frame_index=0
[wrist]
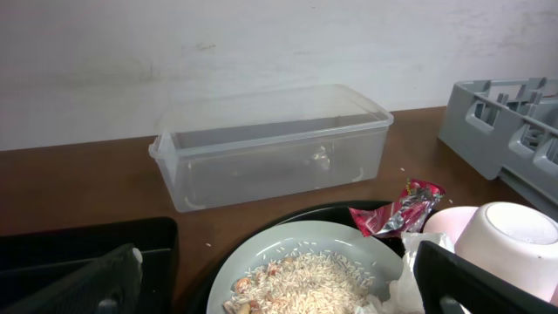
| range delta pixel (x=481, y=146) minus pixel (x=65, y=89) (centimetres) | -10.4 |
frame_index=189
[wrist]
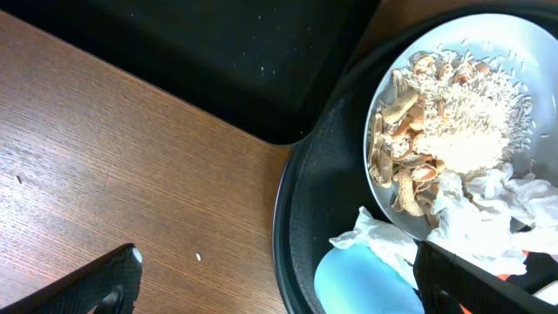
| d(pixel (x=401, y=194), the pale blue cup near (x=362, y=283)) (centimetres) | 7.8 |
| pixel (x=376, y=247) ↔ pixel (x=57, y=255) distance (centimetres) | 26.2 |
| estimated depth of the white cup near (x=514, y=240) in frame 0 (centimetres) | 20.0 |
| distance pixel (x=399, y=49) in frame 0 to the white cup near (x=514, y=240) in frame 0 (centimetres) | 49.3 |
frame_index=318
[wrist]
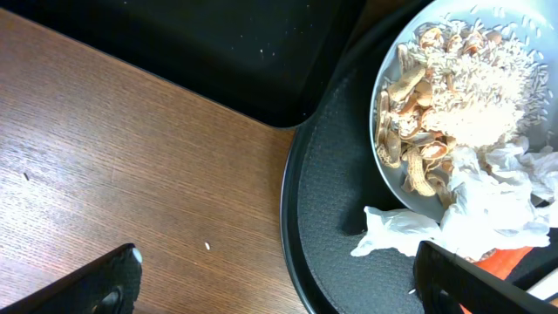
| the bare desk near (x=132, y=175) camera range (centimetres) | 22.9 |
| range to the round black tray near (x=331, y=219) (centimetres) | 24.5 |
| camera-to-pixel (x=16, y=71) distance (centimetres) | 20.7 |
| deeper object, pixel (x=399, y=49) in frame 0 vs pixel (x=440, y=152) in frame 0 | pixel (x=399, y=49) in frame 0 |
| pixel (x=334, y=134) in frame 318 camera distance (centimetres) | 22.9 |
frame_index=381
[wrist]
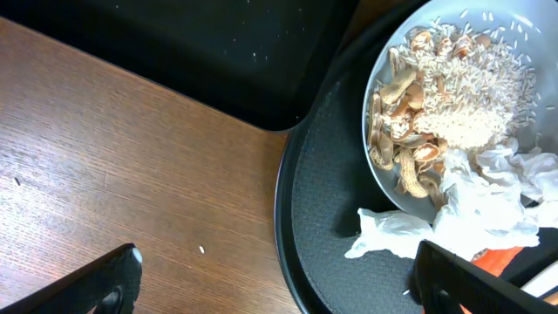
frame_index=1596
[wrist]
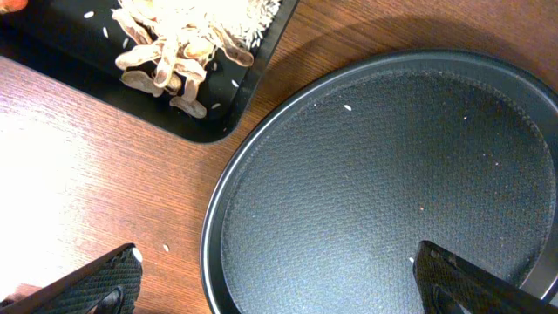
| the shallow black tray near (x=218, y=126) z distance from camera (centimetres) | 21.2 |
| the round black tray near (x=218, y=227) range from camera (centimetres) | 23.7 |
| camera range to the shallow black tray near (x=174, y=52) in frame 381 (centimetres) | 21.0 |
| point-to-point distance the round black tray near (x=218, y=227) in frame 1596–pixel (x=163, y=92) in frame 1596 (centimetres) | 11.5 |
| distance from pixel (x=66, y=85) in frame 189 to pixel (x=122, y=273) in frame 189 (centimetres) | 19.4 |
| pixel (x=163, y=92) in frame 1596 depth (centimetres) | 20.4 |
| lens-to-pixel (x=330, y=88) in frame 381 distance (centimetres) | 21.9 |
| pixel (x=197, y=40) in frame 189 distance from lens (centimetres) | 21.3 |
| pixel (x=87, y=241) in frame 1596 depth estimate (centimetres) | 24.9 |
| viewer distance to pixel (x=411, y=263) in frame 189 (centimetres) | 21.9 |
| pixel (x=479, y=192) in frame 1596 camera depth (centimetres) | 26.5 |
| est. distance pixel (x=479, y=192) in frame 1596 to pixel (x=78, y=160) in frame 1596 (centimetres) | 35.4 |
